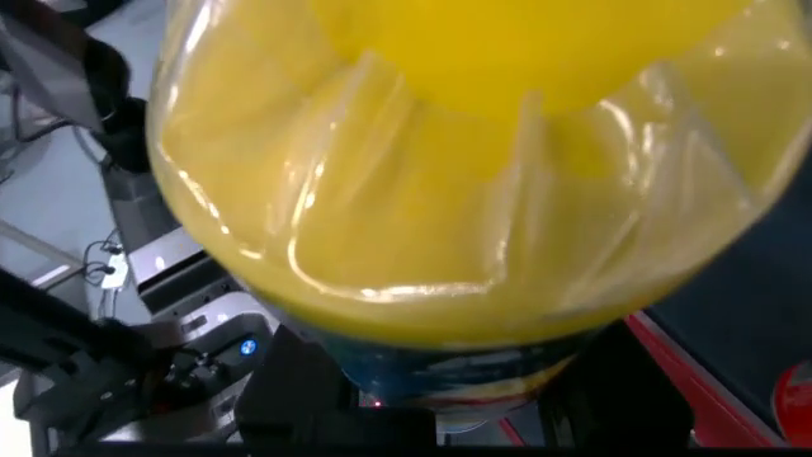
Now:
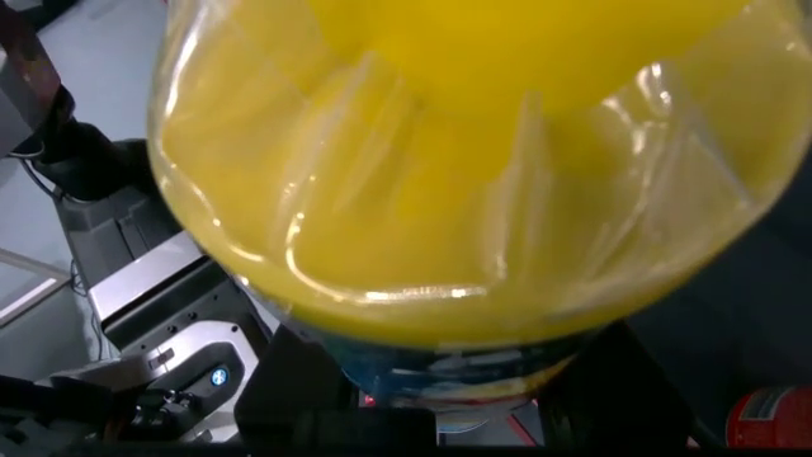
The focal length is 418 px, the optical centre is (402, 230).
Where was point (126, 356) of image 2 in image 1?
[158, 320]
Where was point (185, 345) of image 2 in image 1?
[218, 314]
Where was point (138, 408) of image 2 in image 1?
[173, 366]
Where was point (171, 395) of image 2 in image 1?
[203, 358]
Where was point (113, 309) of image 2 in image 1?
[150, 274]
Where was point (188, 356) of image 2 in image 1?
[220, 323]
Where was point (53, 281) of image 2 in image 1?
[67, 267]
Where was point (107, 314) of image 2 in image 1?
[144, 278]
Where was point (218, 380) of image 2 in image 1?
[247, 350]
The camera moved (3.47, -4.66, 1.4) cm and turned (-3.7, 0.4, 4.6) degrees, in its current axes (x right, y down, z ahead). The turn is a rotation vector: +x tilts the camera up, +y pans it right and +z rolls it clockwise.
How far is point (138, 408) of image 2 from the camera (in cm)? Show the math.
In image 1: (173, 366)
Lens distortion: small
Without the rotation = (173, 366) rotated by (3.7, -0.4, -4.6) degrees = (184, 355)
Disparity in y = 355 - 408 = -53 px
Pixels from centre = 355 - 230 = 125 px
Depth = (focal length * move down - pixels from centre * move ahead) / disparity = (418 * (-4.66) - 125 * 1.4) / (-53) = (-1947.88 - 175) / (-53) = -2122.88 / (-53) = 40.1 cm
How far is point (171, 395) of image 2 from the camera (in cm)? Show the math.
In image 1: (203, 358)
Lens distortion: small
Without the rotation = (203, 358) rotated by (3.7, -0.4, -4.6) degrees = (213, 345)
Disparity in y = 345 - 395 = -50 px
Pixels from centre = 345 - 230 = 115 px
Depth = (focal length * move down - pixels from centre * move ahead) / disparity = (418 * (-4.66) - 115 * 1.4) / (-50) = (-1947.88 - 161) / (-50) = -2108.88 / (-50) = 42.2 cm
